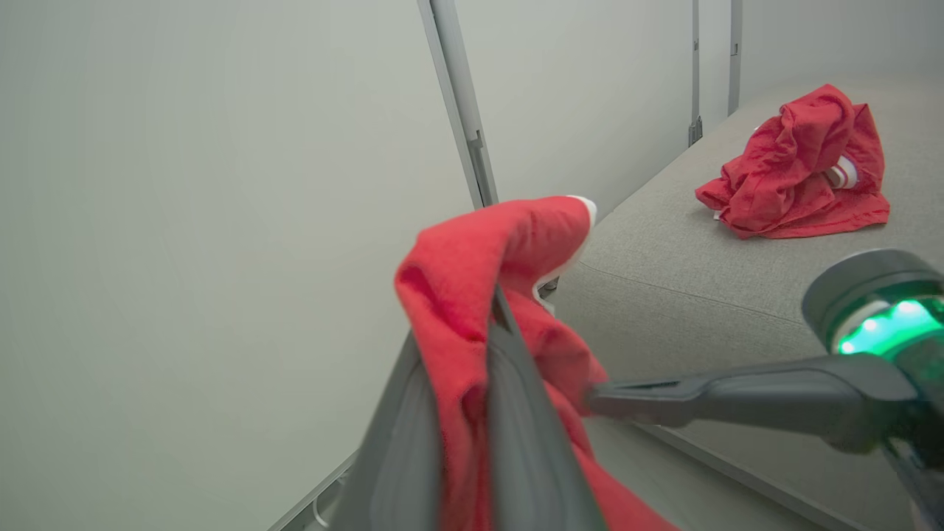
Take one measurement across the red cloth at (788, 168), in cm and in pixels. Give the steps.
True size ≈ 14.5 cm
Endpoints: (781, 107), (797, 236)
Size in the image = √((797 - 781)² + (236 - 107)²) = 130 px
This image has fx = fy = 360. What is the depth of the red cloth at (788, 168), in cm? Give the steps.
Distance = focal length · true size / size in the image = 360 · 14.5 / 130 = 40.2 cm
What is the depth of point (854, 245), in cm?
35.6
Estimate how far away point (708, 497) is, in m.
0.512
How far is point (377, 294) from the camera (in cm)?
63.0
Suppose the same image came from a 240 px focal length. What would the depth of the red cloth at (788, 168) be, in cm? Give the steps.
Distance = focal length · true size / size in the image = 240 · 14.5 / 130 = 26.8 cm
